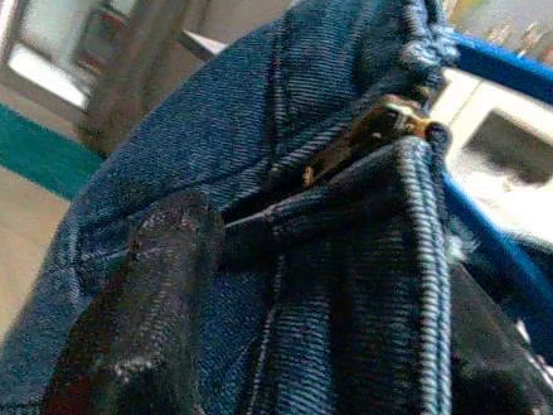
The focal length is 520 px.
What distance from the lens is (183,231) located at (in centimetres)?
8.4

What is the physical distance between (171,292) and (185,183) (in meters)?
0.052

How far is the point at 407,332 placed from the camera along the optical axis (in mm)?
68

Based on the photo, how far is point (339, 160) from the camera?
0.097 m

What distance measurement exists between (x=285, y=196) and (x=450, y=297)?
44 mm

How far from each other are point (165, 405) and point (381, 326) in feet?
0.103

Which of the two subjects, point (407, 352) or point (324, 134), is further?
point (324, 134)

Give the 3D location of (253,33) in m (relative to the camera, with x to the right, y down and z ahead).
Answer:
(-0.006, -0.042, 0.121)

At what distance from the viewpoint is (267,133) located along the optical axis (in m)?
0.108

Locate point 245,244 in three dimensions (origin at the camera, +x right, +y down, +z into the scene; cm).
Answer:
(-0.7, 0.7, 10.5)

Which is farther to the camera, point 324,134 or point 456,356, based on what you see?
point 324,134

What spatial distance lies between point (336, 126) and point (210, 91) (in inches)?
1.39

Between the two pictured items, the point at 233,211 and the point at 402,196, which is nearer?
the point at 402,196

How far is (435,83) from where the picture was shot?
92 millimetres

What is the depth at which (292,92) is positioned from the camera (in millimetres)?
106

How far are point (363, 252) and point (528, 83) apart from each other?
0.175 ft

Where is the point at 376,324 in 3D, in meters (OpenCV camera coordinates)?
(0.014, 0.017, 0.075)

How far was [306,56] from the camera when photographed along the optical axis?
10.6 cm

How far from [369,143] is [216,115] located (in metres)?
0.039

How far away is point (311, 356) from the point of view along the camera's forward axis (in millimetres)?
88

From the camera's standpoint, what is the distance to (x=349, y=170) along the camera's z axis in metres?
0.091
